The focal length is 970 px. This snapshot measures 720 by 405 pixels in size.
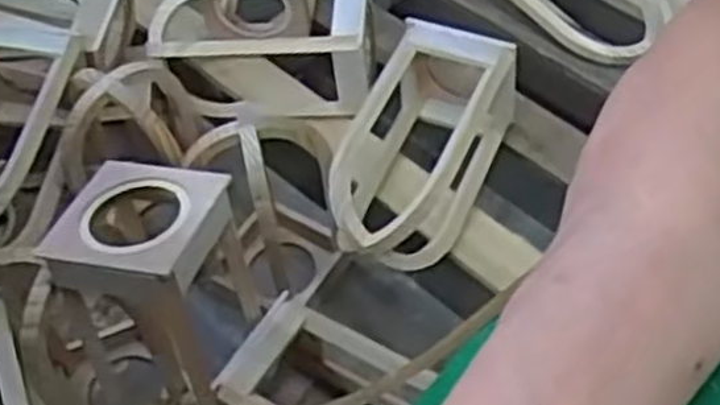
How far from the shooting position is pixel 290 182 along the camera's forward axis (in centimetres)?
116.9

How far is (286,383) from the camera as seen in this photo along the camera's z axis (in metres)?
1.042

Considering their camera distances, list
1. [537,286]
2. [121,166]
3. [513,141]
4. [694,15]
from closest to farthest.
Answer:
[537,286], [694,15], [121,166], [513,141]

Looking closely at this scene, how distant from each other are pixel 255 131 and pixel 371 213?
17.5 centimetres

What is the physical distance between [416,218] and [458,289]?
21.8 centimetres

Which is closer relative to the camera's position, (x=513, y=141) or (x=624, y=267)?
(x=624, y=267)

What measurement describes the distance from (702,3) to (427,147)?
0.785 meters

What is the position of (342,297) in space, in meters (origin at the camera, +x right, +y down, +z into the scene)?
(-0.018, 0.104, 1.089)

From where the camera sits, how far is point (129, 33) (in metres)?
1.234

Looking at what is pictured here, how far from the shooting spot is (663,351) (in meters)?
0.254

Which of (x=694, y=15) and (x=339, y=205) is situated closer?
(x=694, y=15)

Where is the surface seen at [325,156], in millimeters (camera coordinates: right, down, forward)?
(-34, -47, 969)

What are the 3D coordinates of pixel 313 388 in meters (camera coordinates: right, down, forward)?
(-0.047, 0.194, 1.041)

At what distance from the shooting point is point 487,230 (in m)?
1.002

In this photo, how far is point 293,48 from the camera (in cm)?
107.0

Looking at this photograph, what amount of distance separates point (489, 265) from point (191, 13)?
480 millimetres

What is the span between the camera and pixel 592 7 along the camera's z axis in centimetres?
121.8

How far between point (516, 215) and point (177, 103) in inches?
16.52

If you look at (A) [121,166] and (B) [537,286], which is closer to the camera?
(B) [537,286]

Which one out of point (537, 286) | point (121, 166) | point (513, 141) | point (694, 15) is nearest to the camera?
point (537, 286)

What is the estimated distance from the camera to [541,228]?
1.130m

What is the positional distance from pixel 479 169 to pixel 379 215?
121 mm

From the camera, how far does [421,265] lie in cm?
96.6
